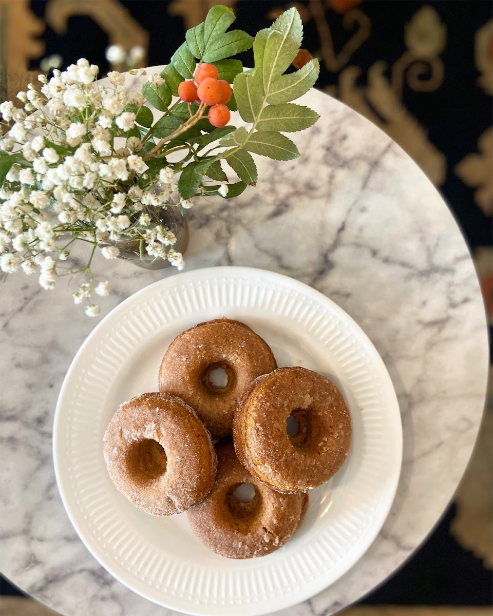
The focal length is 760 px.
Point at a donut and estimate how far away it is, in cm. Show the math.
Pixel: (309, 436)
Endpoints: (290, 368), (293, 492)
Size in the image = sqrt((293 - 290)^2 + (492 - 368)^2) = 124 px
Real size ≈ 8.3 cm
Distance from the camera = focal length * real size / size in the image = 760 * 8.3 / 124 = 50.9 cm
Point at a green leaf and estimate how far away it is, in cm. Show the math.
Pixel: (286, 40)
Endpoints: (278, 74), (293, 7)
Size in the image = sqrt((293 - 278)^2 + (74 - 7)^2) = 69 px
Real size ≈ 3.4 cm
Distance from the camera = focal length * real size / size in the image = 760 * 3.4 / 69 = 37.4 cm
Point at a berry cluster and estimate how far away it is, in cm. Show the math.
Pixel: (208, 93)
Endpoints: (195, 71), (228, 121)
Size in the image = sqrt((228 - 195)^2 + (121 - 71)^2) = 60 px
Real size ≈ 3.0 cm
Distance from the camera = focal length * real size / size in the image = 760 * 3.0 / 60 = 38.0 cm
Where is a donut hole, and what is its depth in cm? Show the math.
Pixel: (146, 461)
Endpoints: (137, 482), (153, 440)
Size in the image = sqrt((153 - 137)^2 + (482 - 440)^2) = 45 px
Real size ≈ 3.2 cm
Distance from the camera = focal length * real size / size in the image = 760 * 3.2 / 45 = 54.0 cm
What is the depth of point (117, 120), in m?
0.378
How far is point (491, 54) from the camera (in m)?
0.718
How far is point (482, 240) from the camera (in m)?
0.708
